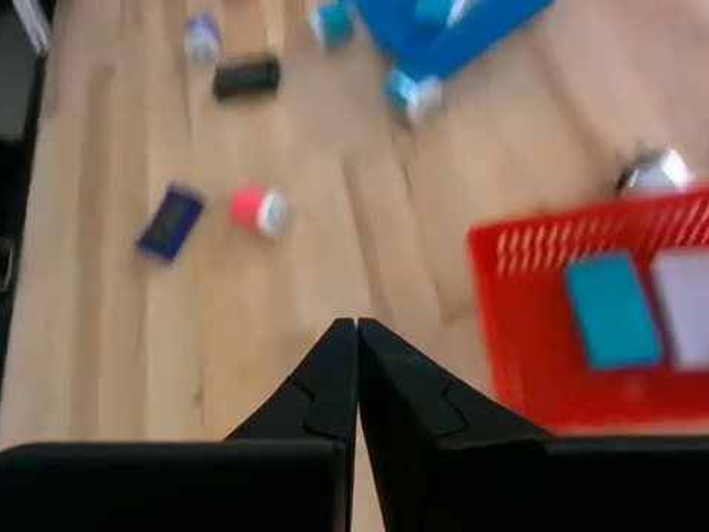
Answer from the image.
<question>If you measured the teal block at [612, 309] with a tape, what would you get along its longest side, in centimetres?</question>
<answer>6.3 centimetres</answer>
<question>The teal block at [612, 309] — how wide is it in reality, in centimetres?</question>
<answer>3.7 centimetres</answer>
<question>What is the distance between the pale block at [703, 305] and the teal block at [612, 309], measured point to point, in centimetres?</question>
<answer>4.2 centimetres</answer>
